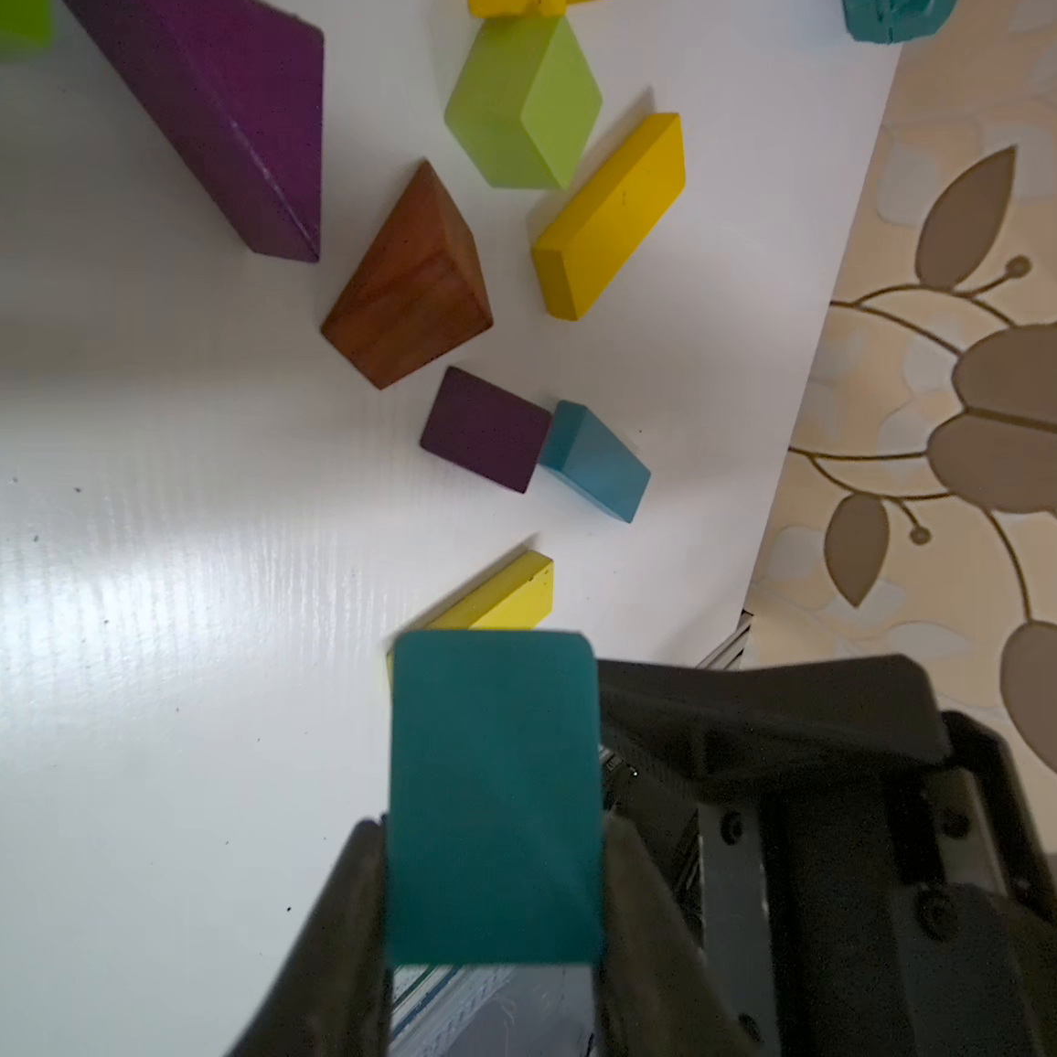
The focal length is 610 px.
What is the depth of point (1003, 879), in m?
0.112
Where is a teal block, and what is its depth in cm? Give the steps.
Location: (493, 818)
Edges: (389, 798), (600, 796)
Span in pixels = sqrt((600 - 389)^2 + (798 - 796)^2) = 211 px
Actual span ≈ 2.8 cm
Distance = focal length * actual span / span in pixels = 610 * 2.8 / 211 = 8.1 cm
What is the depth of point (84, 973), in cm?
17.5
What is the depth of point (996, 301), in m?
0.531
